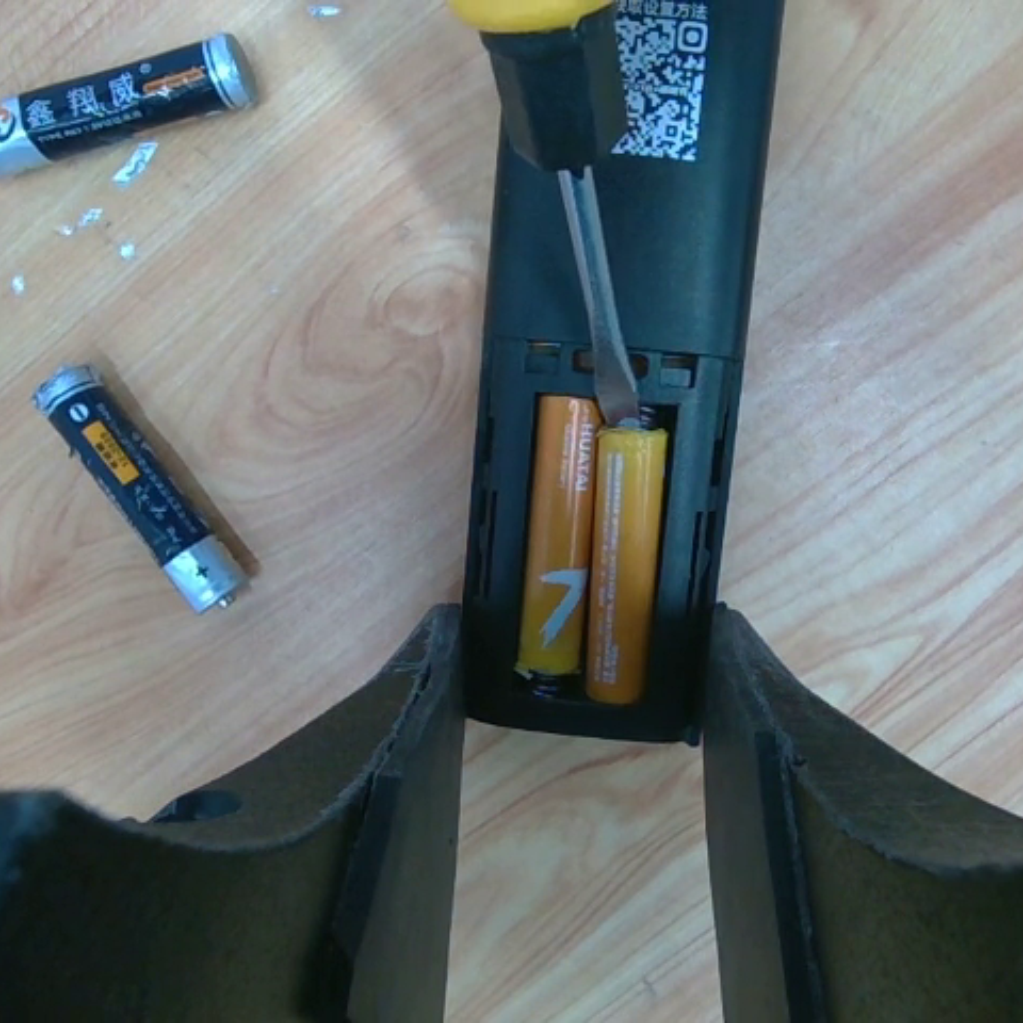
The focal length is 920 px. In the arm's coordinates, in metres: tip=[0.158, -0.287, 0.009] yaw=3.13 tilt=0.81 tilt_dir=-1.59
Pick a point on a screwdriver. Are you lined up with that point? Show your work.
Screwdriver: pixel (559, 94)
Spot straight below the gripper: (589, 627)
Offset right in the picture ≈ -0.005 m
Offset up in the picture ≈ 0.065 m
Picture right, in the arm's axes = (cos(yaw), sin(yaw)) = (cos(3.13), sin(3.13)) = (-1.000, 0.012)
Picture up, in the arm's axes = (-sin(yaw), cos(yaw)) = (-0.012, -1.000)
Move = offset right × picture right + offset up × picture up = -0.005 × (-1.000, 0.012) + 0.065 × (-0.012, -1.000) = (0.004, -0.065) m
Target = tip + move = (0.158, -0.287) + (0.004, -0.065) = (0.162, -0.352) m
Distance to move = √(0.004² + (-0.065)²) = 0.065 m
Lined up (within 0.02 m)? 0.065 ≥ 0.02, so no
